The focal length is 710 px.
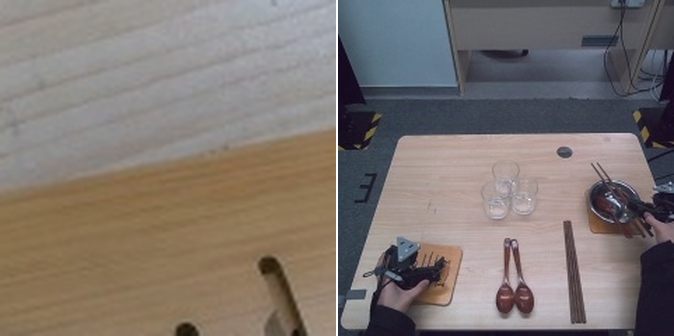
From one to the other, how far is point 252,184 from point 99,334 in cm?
3.6

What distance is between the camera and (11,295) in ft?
0.347

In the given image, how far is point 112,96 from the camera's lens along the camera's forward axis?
13.9 cm

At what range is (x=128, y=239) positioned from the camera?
0.111 metres

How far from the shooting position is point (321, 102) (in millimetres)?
139

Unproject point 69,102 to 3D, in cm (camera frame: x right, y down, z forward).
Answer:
(-1.9, -1.2, 13.8)

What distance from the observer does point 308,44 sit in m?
0.148

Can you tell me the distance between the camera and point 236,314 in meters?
0.104

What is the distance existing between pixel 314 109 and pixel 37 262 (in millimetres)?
62

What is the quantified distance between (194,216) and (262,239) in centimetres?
1.1

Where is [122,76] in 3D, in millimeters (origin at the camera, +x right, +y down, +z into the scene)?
(-9, -18, 142)

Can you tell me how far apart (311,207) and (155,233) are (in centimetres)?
2.6

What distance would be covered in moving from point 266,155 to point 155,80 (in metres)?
0.032

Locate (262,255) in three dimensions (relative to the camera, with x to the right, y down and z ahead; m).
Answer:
(0.015, 0.014, 0.110)

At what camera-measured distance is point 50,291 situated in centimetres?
10.6

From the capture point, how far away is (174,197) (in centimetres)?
11.6

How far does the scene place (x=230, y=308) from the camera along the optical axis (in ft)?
0.344
